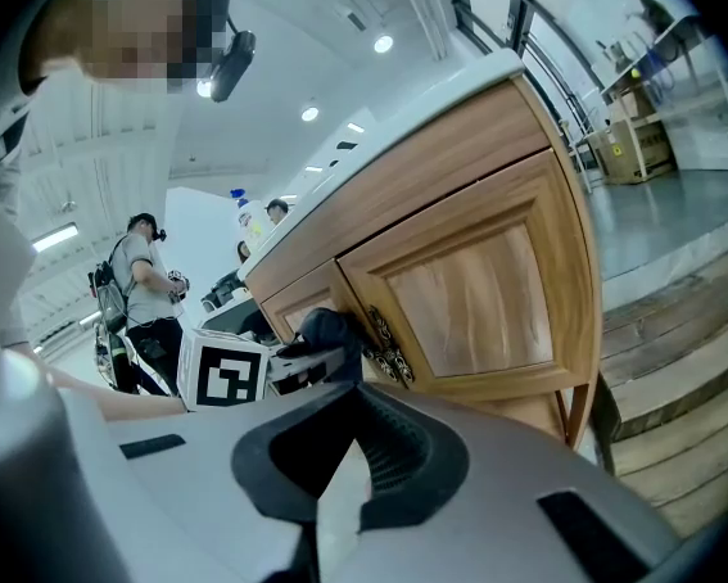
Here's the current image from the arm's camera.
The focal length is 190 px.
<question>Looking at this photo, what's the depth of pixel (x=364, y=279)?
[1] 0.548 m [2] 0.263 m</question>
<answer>2</answer>
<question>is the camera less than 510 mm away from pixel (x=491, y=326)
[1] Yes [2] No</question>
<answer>1</answer>
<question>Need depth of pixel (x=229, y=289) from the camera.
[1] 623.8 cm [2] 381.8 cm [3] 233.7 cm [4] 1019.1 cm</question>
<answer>3</answer>
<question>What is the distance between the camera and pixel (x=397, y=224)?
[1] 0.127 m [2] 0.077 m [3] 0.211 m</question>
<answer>3</answer>
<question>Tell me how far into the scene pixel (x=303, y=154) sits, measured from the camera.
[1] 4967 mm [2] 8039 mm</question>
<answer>1</answer>
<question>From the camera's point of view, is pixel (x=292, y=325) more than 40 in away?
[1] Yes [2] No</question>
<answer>2</answer>
